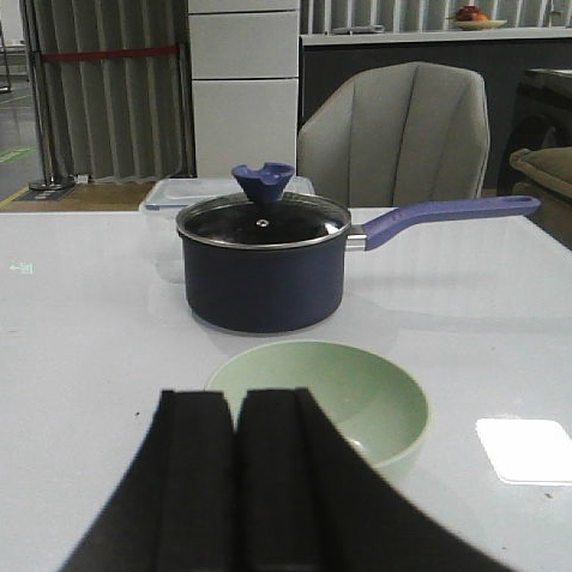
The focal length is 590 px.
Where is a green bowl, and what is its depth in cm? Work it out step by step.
Pixel: (348, 402)
Endpoints: (229, 361), (426, 427)
Apparent size = sqrt((426 - 229)^2 + (427 - 361)^2) = 208 px
Physical size: about 13.2 cm
Distance = focal length * physical size / apparent size = 590 * 13.2 / 208 = 37.4 cm
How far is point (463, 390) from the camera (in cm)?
46.2
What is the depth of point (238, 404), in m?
0.40
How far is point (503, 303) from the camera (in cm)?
59.9
